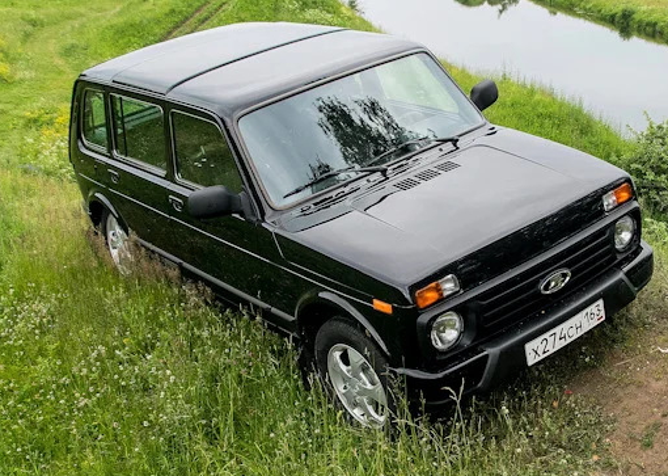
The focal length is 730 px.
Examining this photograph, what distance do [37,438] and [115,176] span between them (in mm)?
2198

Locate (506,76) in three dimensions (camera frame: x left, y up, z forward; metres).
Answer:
(-4.81, 4.50, 19.95)

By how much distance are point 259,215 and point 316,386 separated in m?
1.05

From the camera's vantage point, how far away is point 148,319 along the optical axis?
218 inches

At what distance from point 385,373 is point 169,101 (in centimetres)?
247

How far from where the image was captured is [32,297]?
6248 millimetres

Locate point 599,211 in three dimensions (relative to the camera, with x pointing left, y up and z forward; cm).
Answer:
(-157, 16, 415)

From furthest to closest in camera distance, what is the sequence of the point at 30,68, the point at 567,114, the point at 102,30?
1. the point at 102,30
2. the point at 30,68
3. the point at 567,114

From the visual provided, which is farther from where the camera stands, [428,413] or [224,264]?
[224,264]

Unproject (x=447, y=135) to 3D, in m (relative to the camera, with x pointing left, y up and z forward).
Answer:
(-0.77, 0.69, 4.91)

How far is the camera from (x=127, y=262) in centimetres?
641

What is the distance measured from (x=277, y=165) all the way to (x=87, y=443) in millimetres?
1903

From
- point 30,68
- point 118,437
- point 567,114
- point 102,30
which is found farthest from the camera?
point 102,30

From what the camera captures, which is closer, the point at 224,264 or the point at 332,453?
the point at 332,453

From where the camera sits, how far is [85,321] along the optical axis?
18.7 ft

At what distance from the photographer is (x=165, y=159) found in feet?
17.5

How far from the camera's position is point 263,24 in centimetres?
666

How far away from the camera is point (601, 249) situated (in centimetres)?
417

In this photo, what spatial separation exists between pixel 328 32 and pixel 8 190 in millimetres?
5783

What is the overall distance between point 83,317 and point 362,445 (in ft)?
9.06

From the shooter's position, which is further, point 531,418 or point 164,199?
point 164,199

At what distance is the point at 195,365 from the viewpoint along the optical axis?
473cm

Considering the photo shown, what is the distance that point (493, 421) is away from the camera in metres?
4.09
